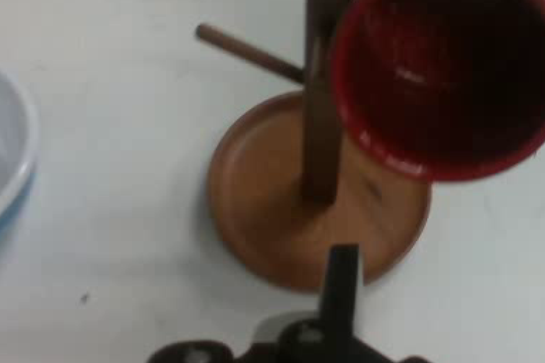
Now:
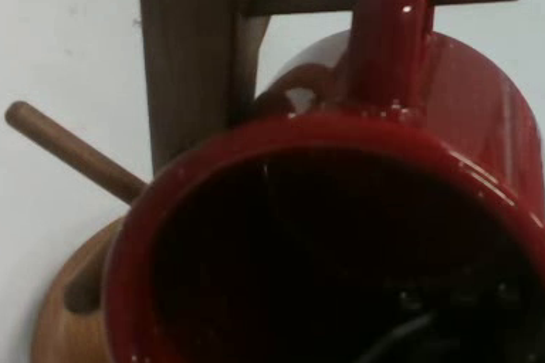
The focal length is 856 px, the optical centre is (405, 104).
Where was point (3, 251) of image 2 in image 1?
[160, 164]
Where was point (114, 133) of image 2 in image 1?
[206, 71]
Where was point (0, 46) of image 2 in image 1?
[106, 34]
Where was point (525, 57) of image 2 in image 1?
out of view
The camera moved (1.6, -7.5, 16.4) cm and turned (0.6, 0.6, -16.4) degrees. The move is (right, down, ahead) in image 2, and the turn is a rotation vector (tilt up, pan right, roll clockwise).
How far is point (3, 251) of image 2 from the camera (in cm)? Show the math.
Match in image 1: (160, 164)
Lens distortion: small
With the camera's turn undone = (160, 164) rotated by (-0.6, -0.6, 16.4) degrees = (142, 100)
Disparity in y = 100 - 251 = -151 px
Pixels from centre = 100 - 104 = -4 px
Depth = (focal length * move down - pixels from centre * move ahead) / disparity = (856 * (-7.5) - (-4) * 16.4) / (-151) = (-6420 - (-65.6)) / (-151) = -6354.4 / (-151) = 42.1 cm
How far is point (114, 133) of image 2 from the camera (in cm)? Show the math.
Match in image 1: (206, 71)
Lens distortion: small
With the camera's turn undone = (206, 71) rotated by (-0.6, -0.6, 16.4) degrees = (213, 24)
Disparity in y = 24 - 133 = -109 px
Pixels from centre = 24 - 104 = -80 px
Depth = (focal length * move down - pixels from centre * move ahead) / disparity = (856 * (-7.5) - (-80) * 16.4) / (-109) = (-6420 - (-1312)) / (-109) = -5108 / (-109) = 46.9 cm
